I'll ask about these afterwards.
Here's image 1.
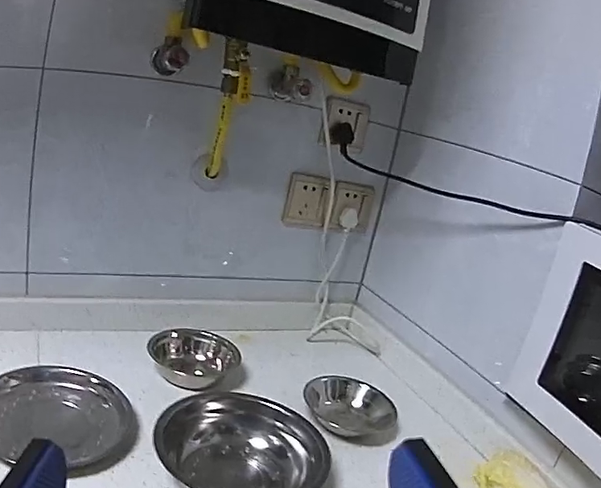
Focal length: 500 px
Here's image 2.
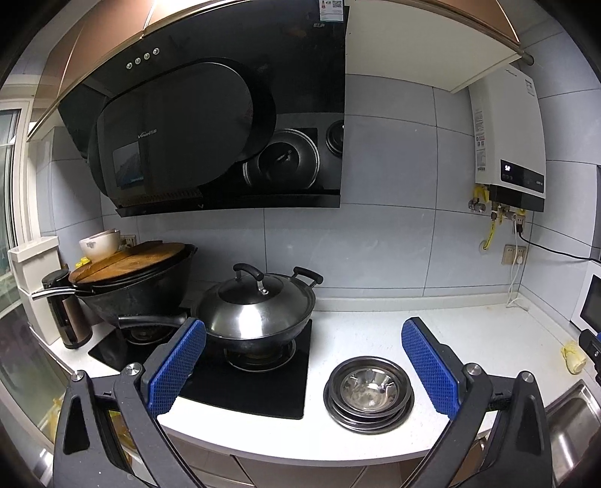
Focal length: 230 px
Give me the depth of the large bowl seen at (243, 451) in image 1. In camera coordinates, the large bowl seen at (243, 451) in image 1 has a depth of 512 mm.
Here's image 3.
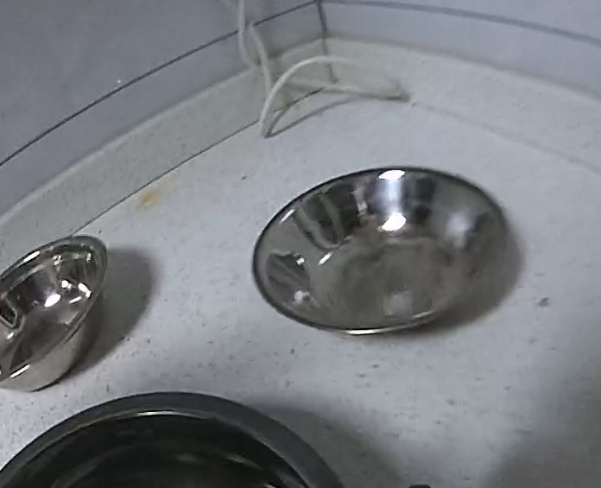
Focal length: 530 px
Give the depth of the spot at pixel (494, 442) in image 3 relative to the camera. The distance between the camera and the spot at pixel (494, 442) in image 3 comes out to 201 mm.
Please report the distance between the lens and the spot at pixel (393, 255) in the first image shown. The distance between the camera and the spot at pixel (393, 255) in the first image shown comes out to 851 mm.
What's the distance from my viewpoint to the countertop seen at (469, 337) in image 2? Along the camera's viewing axis, the countertop seen at (469, 337) in image 2 is 596 mm out.
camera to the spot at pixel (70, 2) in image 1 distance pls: Judging by eye, the spot at pixel (70, 2) in image 1 is 551 mm from the camera.
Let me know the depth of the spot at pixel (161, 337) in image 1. In camera coordinates, the spot at pixel (161, 337) in image 1 has a depth of 675 mm.
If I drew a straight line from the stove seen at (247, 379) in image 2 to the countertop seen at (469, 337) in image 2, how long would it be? Going straight from the stove seen at (247, 379) in image 2 to the countertop seen at (469, 337) in image 2 covers 712 mm.
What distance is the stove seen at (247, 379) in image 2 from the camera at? The stove seen at (247, 379) in image 2 lies at roughly 483 mm from the camera.
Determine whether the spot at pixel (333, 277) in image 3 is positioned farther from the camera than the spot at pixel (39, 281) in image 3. No.
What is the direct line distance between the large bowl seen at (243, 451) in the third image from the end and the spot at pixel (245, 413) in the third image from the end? The straight-line distance between the large bowl seen at (243, 451) in the third image from the end and the spot at pixel (245, 413) in the third image from the end is 46 mm.
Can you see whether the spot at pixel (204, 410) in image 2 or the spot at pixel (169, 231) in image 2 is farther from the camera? From the camera's viewpoint, the farther of the spot at pixel (204, 410) in image 2 and the spot at pixel (169, 231) in image 2 is the spot at pixel (169, 231) in image 2.
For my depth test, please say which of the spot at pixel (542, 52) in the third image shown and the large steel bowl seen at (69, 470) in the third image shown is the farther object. Of the spot at pixel (542, 52) in the third image shown and the large steel bowl seen at (69, 470) in the third image shown, the camera is farther from the spot at pixel (542, 52) in the third image shown.
